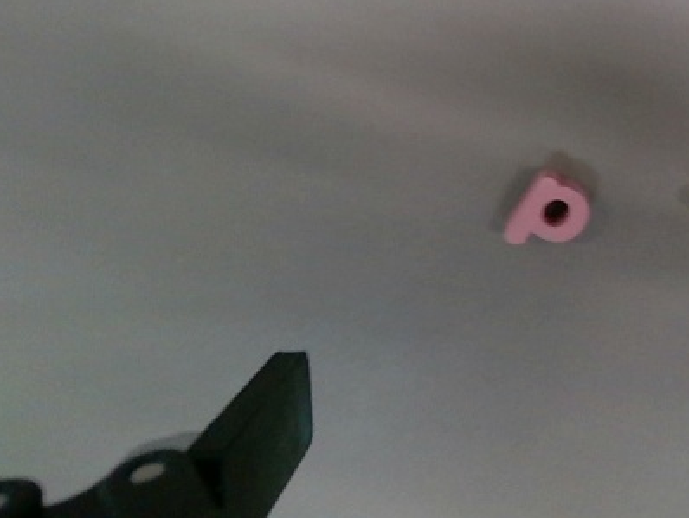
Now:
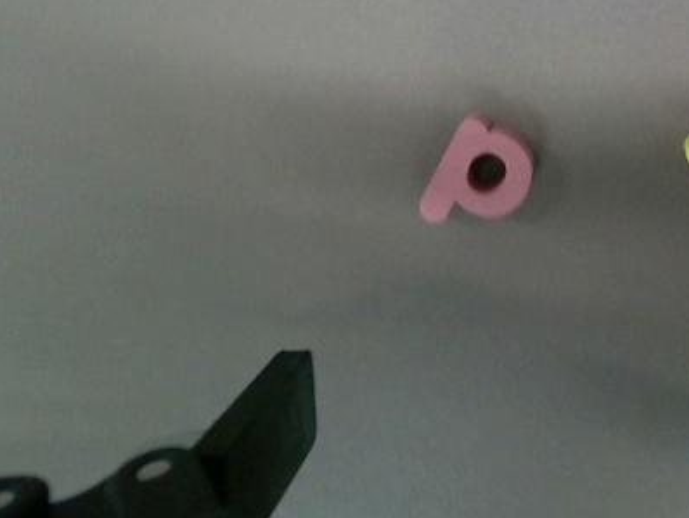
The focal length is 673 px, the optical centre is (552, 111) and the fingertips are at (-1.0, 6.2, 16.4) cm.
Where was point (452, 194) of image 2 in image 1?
[529, 226]
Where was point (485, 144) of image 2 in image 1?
[556, 194]
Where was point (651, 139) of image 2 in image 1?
[673, 191]
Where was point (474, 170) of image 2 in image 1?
[547, 210]
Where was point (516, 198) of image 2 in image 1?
[576, 230]
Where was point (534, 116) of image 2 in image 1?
[590, 172]
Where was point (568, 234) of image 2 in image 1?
[610, 254]
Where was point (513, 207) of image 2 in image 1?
[573, 236]
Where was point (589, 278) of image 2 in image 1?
[622, 285]
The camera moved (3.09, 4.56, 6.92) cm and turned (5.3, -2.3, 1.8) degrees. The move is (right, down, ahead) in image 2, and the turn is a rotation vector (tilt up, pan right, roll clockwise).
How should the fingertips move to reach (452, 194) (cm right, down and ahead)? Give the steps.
Match in image 1: (529, 226)
Lens distortion: small
Corrected for the turn = (529, 226) rotated by (-5.3, 2.3, -1.8) degrees = (561, 291)
Parallax in x = 561 − 452 = 109 px
Pixels from centre = 561 − 552 = 9 px
Depth = (focal length × move right − pixels from centre × move ahead) ÷ parallax = (673 × 3.09 − 9 × 6.92) ÷ 109 = (2079.57 − 62.28) ÷ 109 = 2017.29 ÷ 109 = 18.5 cm
Right of the camera = (x − centre x) × depth ÷ focal length = (452 − 552) × 18.5 ÷ 673 = -2.7 cm
Down from the camera = (y − centre y) × depth ÷ focal length = (194 − 111) × 18.5 ÷ 673 = 2.3 cm
From the fingertips = (right, down, depth) − fingertips = (-2.7, 2.3, 18.5) − (-1.0, 6.2, 16.4) = (-1.7, -3.9, 2.1) cm
Is that point where the fingertips would close? no
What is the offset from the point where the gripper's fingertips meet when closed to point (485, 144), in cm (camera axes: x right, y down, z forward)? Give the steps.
Match in image 1: (556, 194)
Lens distortion: small
Corrected for the turn = (556, 194) rotated by (-5.3, 2.3, -1.8) degrees = (587, 258)
Parallax in y = 258 − 144 = 114 px
Pixels from centre = 258 − 111 = 147 px
Depth = (focal length × move down − pixels from centre × move ahead) ÷ parallax = (673 × 4.56 − 147 × 6.92) ÷ 114 = (3068.88 − 1017.24) ÷ 114 = 2051.64 ÷ 114 = 18.0 cm
Right of the camera = (x − centre x) × depth ÷ focal length = (485 − 552) × 18.0 ÷ 673 = -1.8 cm
Down from the camera = (y − centre y) × depth ÷ focal length = (144 − 111) × 18.0 ÷ 673 = 0.9 cm
From the fingertips = (right, down, depth) − fingertips = (-1.8, 0.9, 18.0) − (-1.0, 6.2, 16.4) = (-0.8, -5.3, 1.6) cm
Is that point where the fingertips would close? no
